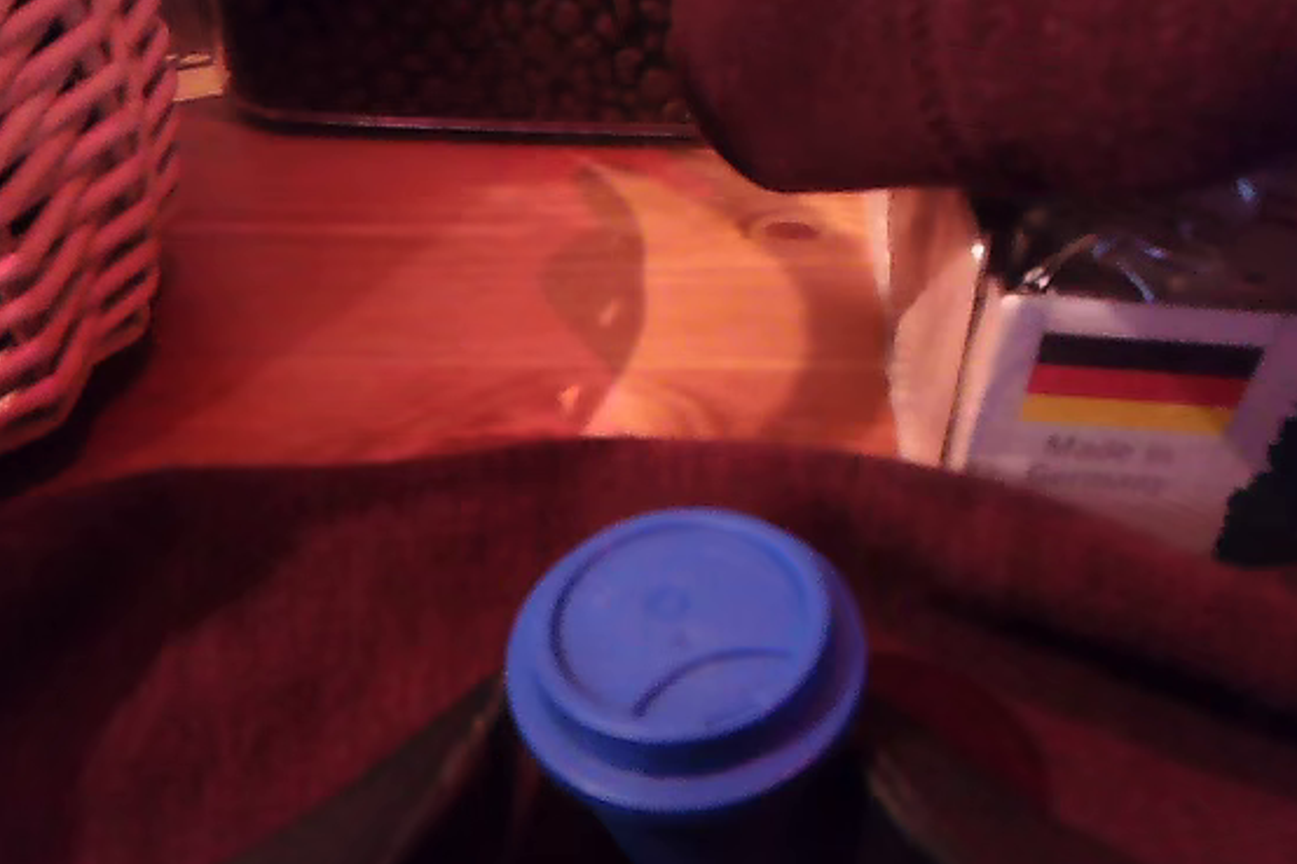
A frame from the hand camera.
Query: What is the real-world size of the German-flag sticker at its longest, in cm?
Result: I'd put the German-flag sticker at 2.6 centimetres.
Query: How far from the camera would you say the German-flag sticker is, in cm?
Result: Approximately 13.8 centimetres.
